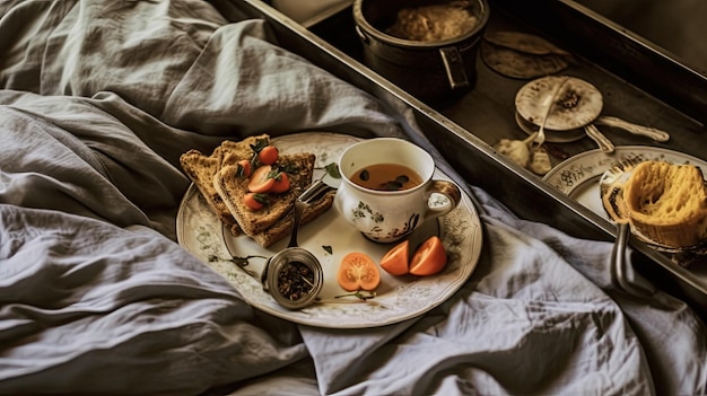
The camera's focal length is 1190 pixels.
1. Can you estimate how wide the toasted bread slice at (277, 201) actually is?
1) 0.084 m
2) 0.053 m
3) 0.021 m
4) 0.033 m
1
2. Do you know how wide the dark round container at (287, 274) is?
1) 0.054 m
2) 0.090 m
1
3. Set the gripper width for the floral teacup at (390, 188): how wide is it?
1) 0.106 m
2) 0.066 m
1
